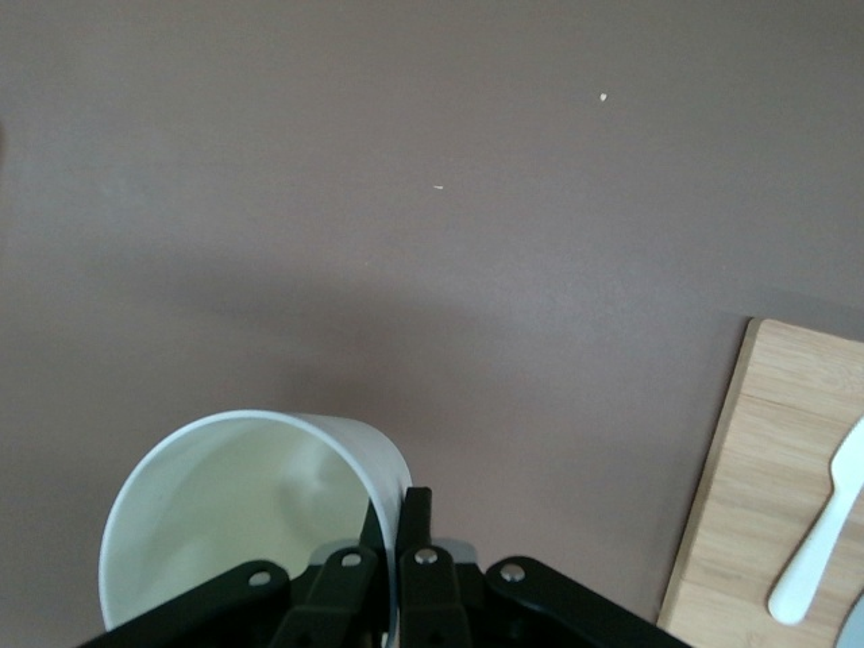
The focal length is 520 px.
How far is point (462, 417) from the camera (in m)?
0.366
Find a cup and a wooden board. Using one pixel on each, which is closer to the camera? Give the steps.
Cup: pixel (247, 485), depth ~ 18.7 cm
Wooden board: pixel (797, 392), depth ~ 33.5 cm
Depths: 18.7 < 33.5
Answer: cup
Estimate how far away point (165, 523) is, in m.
0.155
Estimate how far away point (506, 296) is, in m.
0.361
